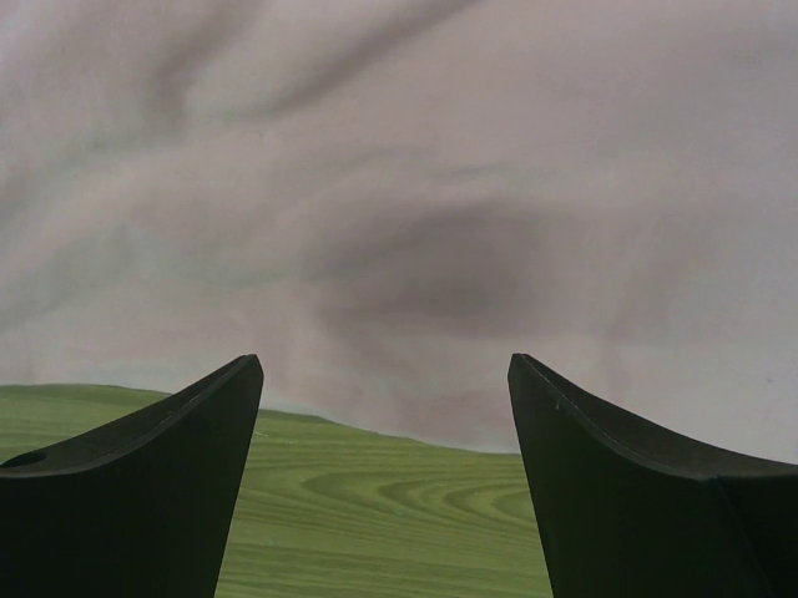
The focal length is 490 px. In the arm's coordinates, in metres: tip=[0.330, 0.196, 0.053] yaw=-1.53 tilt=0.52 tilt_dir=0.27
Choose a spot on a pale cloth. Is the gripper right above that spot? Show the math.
Pale cloth: pixel (380, 196)
Where the gripper would land: (399, 316)
Offset right in the image ~ -0.006 m
Offset up in the image ~ 0.045 m
Image right, in the arm's axes = (cos(yaw), sin(yaw)) = (cos(-1.53), sin(-1.53)) = (0.041, -0.999)
Image up, in the arm's axes = (-sin(yaw), cos(yaw)) = (0.999, 0.041)
Move = offset right * image right + offset up * image up = -0.006 * (0.041, -0.999) + 0.045 * (0.999, 0.041) = (0.045, 0.008) m
Target = tip + move = (0.330, 0.196) + (0.045, 0.008) = (0.375, 0.204) m
Distance to move = sqrt(0.045**2 + 0.008**2) = 0.046 m
Lined up (within 0.02 m)? 0.046 >= 0.02, so no
